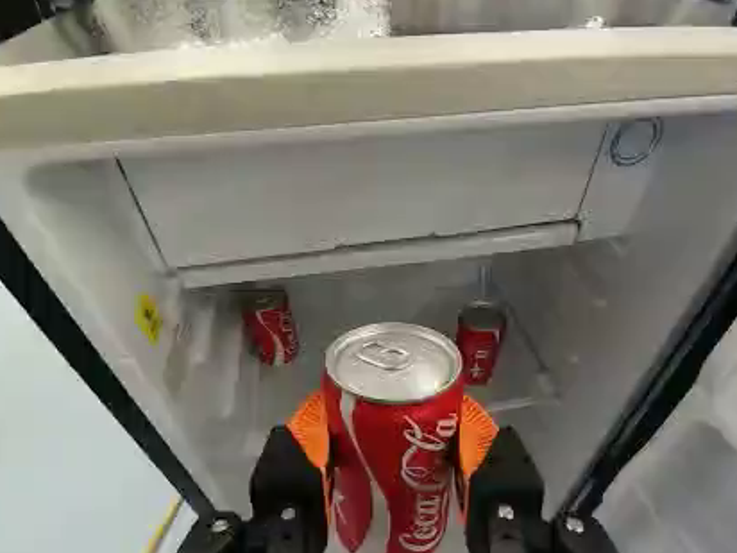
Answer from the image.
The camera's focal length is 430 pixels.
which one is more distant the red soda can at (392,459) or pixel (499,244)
pixel (499,244)
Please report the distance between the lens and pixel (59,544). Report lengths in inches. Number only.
30.2
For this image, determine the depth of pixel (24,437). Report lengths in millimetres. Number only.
967
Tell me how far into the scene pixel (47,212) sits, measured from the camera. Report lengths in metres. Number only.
0.219
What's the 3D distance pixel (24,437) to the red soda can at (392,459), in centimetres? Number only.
117.3
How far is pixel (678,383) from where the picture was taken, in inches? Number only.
13.6
